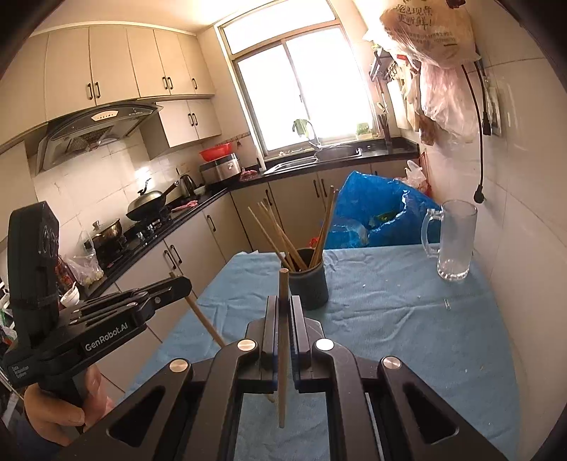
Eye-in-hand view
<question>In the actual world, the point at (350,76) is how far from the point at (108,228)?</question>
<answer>The distance from the point at (350,76) to the point at (108,228) is 210.5 cm.</answer>
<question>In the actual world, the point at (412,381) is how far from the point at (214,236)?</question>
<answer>The distance from the point at (412,381) to the point at (214,236) is 154.3 cm.</answer>
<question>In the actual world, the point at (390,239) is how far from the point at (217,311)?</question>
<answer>The distance from the point at (390,239) to the point at (217,311) is 49.6 cm.</answer>
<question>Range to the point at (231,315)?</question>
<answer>The point at (231,315) appears at a camera distance of 46.8 cm.</answer>
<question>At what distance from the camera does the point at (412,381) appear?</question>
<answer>The camera sees the point at (412,381) at a depth of 5.4 cm.</answer>
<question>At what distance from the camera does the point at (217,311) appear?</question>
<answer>The camera is separated from the point at (217,311) by 49.2 cm.</answer>
